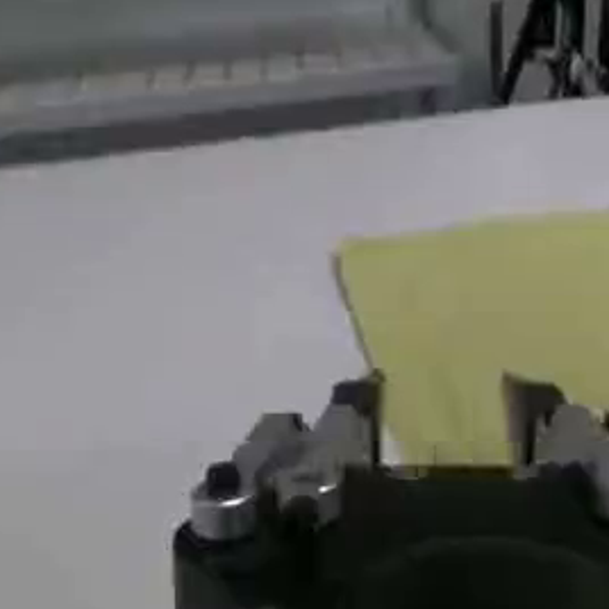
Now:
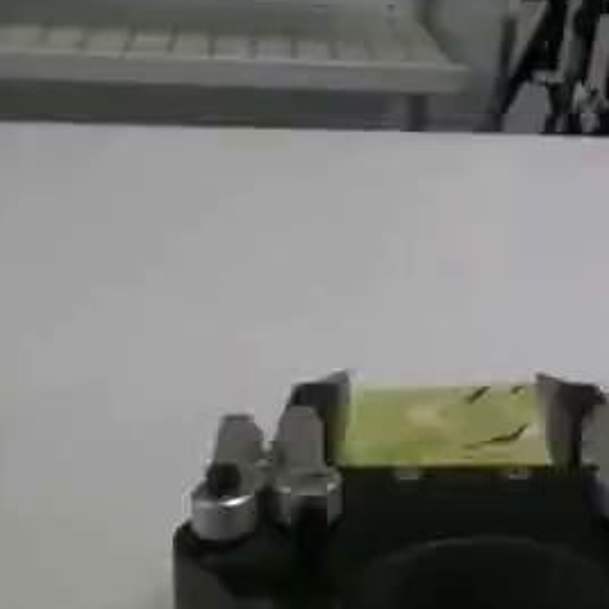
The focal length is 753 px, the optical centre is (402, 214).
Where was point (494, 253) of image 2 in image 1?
[489, 212]
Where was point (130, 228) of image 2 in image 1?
[177, 234]
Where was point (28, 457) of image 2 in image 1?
[124, 410]
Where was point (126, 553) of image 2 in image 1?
[209, 463]
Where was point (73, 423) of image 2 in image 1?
[155, 383]
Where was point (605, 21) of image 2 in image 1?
out of view
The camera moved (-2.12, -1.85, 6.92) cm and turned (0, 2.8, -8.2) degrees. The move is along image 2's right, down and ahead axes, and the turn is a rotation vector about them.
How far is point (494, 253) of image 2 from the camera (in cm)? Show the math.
Same point in image 1: (489, 212)
Lens distortion: small
With the camera's turn undone = (489, 212) rotated by (0, -2.8, 8.2) degrees = (451, 222)
Disparity in x = 451 − 494 = -43 px
Pixels from centre = 451 − 402 = 49 px
Depth = (focal length × move right − pixels from centre × move ahead) ÷ disparity = (753 × (-2.12) − 49 × 6.92) ÷ (-43) = (-1596.36 − 339.08) ÷ (-43) = -1935.44 ÷ (-43) = 45.0 cm
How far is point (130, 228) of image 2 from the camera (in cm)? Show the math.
Same point in image 1: (177, 234)
Lens distortion: small
With the camera's turn undone = (177, 234) rotated by (0, -2.8, 8.2) degrees = (136, 199)
Disparity in y = 199 − 228 = -29 px
Pixels from centre = 199 − 214 = -15 px
Depth = (focal length × move down − pixels from centre × move ahead) ÷ disparity = (753 × (-1.85) − (-15) × 6.92) ÷ (-29) = (-1393.05 − (-103.8)) ÷ (-29) = -1289.25 ÷ (-29) = 44.5 cm
